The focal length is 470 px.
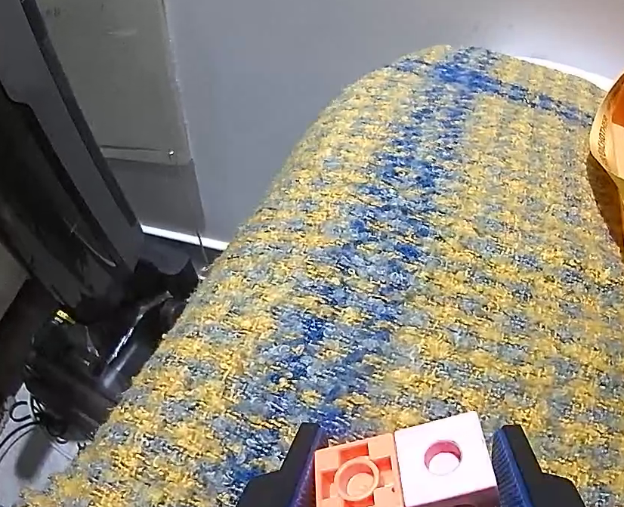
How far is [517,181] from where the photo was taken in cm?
21.9

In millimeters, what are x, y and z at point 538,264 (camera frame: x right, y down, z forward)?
(95, 3, 180)

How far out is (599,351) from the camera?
0.490 ft

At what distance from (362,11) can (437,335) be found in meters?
0.377

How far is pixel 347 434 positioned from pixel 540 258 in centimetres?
11.3

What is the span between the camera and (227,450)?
134 mm

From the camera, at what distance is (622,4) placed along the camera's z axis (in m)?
0.303

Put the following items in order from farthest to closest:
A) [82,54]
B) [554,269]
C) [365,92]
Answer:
1. [82,54]
2. [365,92]
3. [554,269]

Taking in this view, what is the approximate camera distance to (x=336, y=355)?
15.6 cm

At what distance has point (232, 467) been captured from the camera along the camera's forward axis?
130mm

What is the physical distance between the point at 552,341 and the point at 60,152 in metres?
0.493

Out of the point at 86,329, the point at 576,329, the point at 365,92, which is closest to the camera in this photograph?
the point at 576,329

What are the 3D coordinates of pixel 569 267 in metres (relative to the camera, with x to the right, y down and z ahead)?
(0.110, 0.004, 0.177)

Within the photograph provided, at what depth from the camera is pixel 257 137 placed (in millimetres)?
587

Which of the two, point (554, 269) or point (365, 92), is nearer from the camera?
point (554, 269)

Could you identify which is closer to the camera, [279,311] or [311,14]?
[279,311]

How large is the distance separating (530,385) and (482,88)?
0.230 m

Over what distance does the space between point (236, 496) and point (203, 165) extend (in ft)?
1.928

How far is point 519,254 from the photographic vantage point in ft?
0.606

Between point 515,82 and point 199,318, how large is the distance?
279 mm

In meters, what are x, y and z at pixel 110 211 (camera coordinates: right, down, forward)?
(-0.261, -0.059, 0.559)

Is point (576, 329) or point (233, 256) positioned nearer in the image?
point (576, 329)

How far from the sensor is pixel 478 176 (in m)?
0.224
